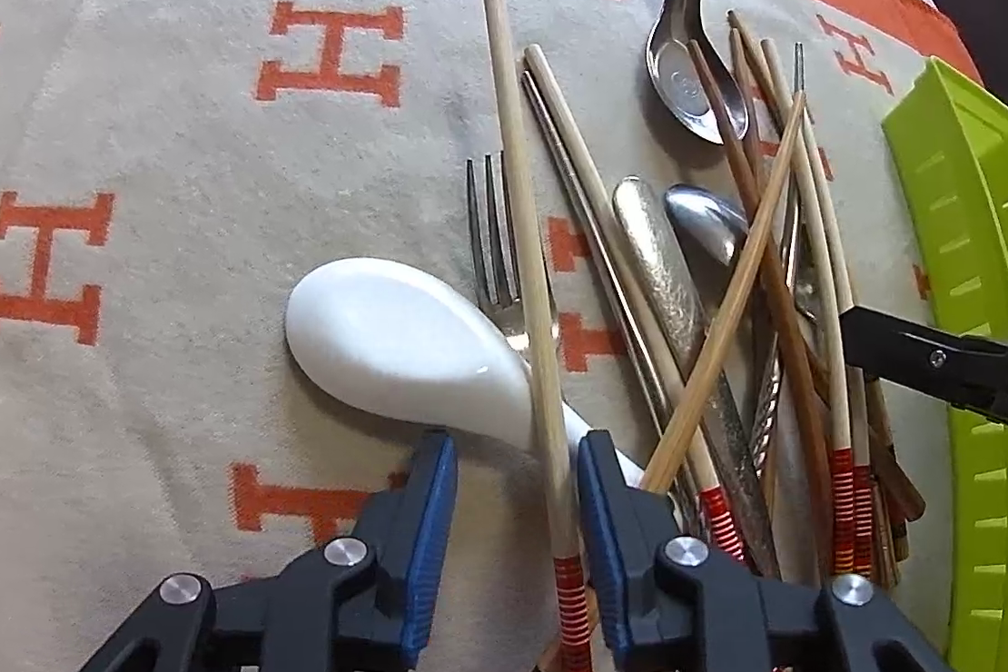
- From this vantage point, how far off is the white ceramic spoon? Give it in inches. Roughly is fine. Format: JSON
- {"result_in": 5}
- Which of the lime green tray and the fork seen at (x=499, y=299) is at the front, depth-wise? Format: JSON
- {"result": "fork"}
